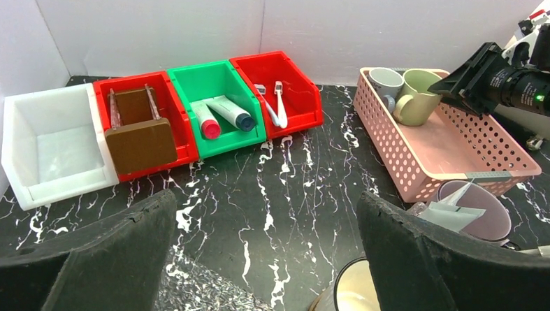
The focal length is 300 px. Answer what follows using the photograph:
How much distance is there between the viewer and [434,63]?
73.1 centimetres

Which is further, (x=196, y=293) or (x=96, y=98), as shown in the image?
(x=96, y=98)

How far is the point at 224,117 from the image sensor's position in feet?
1.766

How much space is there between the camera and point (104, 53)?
0.611 meters

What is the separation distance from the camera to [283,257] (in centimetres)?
41.4

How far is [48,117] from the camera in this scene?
486mm

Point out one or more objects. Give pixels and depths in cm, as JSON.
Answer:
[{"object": "brown block", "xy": [140, 141], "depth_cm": 37.8}, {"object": "white bin", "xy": [49, 145], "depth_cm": 49.1}]

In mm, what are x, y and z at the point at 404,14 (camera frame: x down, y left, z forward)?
(-294, -269, 634)

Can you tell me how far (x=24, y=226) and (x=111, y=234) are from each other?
43.0 cm

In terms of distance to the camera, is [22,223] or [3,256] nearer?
[3,256]

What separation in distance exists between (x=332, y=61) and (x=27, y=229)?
63.1cm

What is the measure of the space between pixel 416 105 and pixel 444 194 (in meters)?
0.261

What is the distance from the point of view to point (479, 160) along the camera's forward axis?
57.7 cm

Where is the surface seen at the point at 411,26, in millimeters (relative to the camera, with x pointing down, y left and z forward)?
(-278, -294, 655)

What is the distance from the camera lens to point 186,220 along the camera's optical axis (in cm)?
43.4

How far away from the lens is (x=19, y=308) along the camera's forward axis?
0.056 meters

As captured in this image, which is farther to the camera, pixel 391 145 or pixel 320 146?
pixel 320 146

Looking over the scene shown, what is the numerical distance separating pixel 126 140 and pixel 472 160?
611 mm
